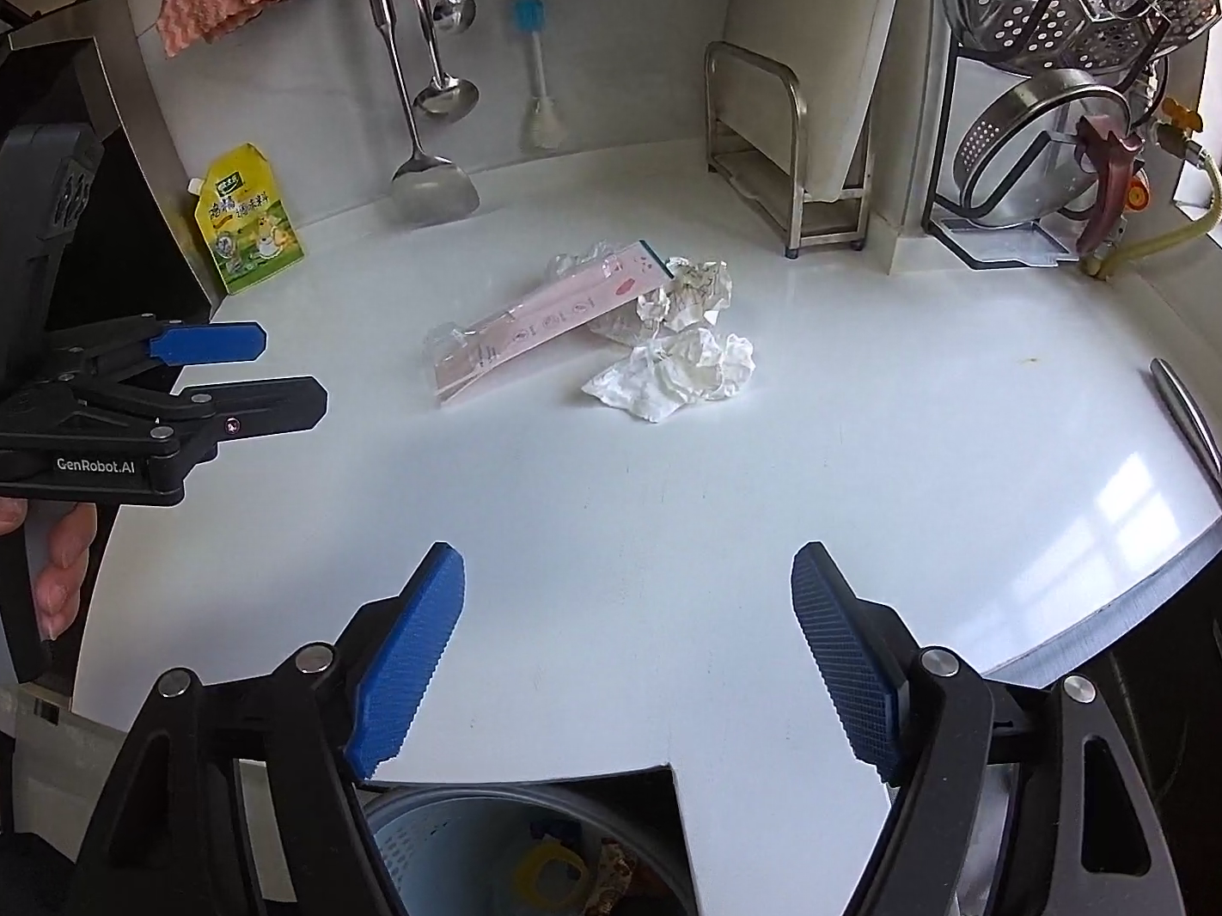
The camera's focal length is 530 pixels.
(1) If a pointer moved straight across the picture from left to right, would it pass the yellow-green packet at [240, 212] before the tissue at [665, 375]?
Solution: yes
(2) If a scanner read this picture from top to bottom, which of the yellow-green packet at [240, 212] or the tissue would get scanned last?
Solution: the tissue
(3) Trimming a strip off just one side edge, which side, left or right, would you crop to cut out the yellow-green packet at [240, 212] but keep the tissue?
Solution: left
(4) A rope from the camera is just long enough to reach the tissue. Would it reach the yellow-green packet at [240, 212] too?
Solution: no
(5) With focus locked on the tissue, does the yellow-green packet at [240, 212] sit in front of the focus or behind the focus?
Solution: behind the focus
